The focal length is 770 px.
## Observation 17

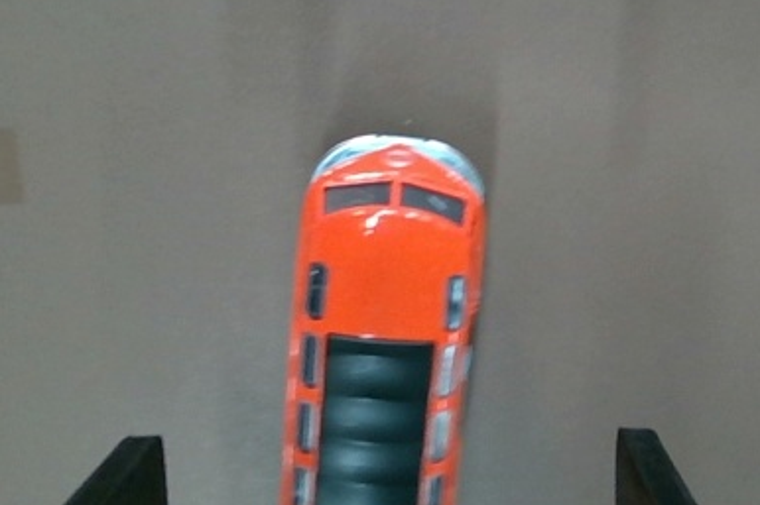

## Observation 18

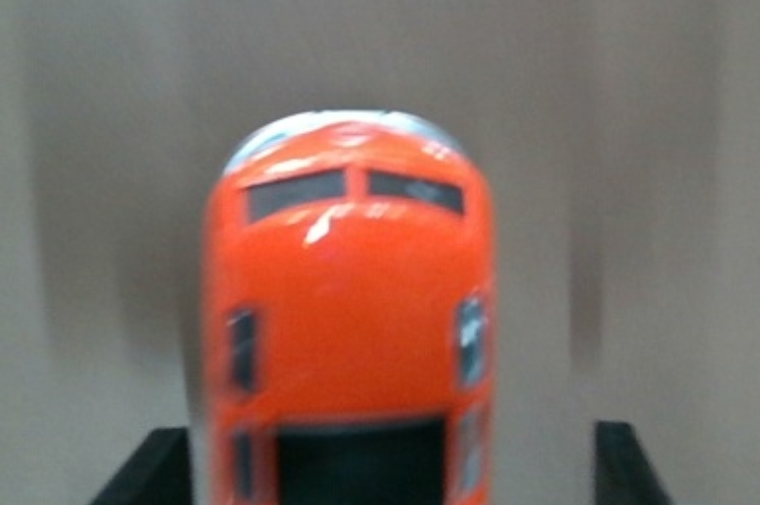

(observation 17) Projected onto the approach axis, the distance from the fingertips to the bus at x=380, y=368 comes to 0.026 metres.
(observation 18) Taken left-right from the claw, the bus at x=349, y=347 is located 0.005 metres to the left.
